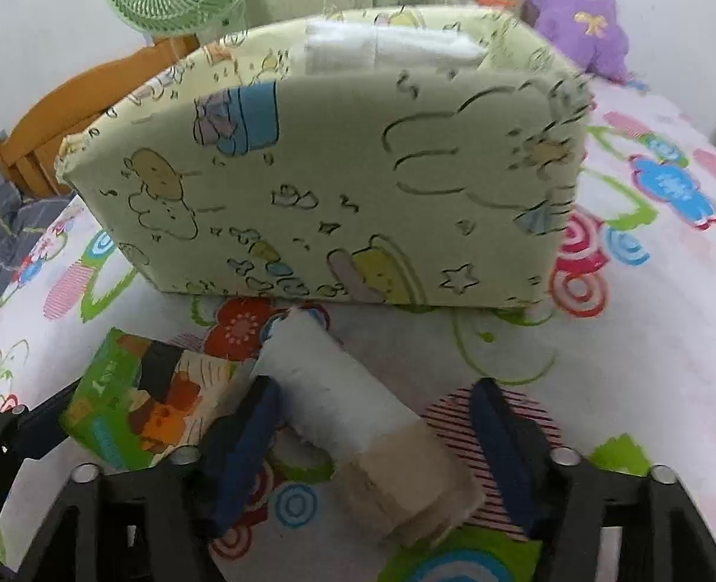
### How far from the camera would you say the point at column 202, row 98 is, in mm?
The camera is 87 mm from the point at column 202, row 98.

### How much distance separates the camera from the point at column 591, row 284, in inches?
It's 5.6 in away.

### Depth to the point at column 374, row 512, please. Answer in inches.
Estimated at 3.8 in.

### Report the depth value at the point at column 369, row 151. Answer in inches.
3.6 in.

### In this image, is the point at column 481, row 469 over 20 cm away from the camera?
no

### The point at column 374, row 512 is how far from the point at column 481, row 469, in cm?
Just about 3.8 cm.

